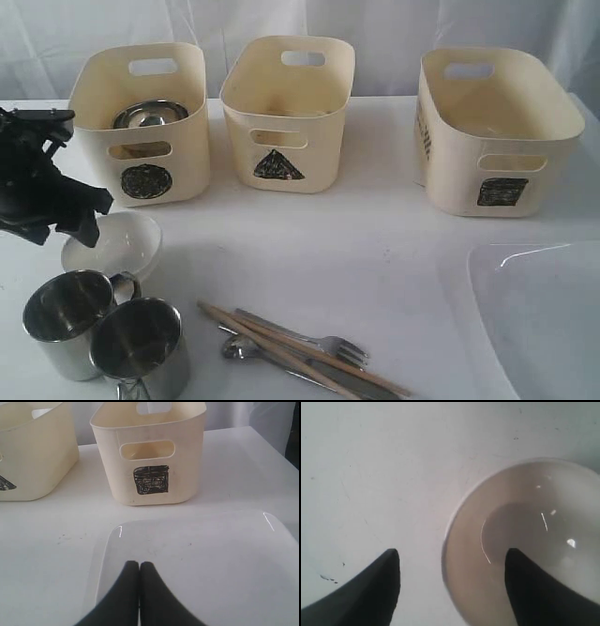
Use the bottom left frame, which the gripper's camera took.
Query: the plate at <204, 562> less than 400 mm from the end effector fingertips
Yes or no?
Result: Yes.
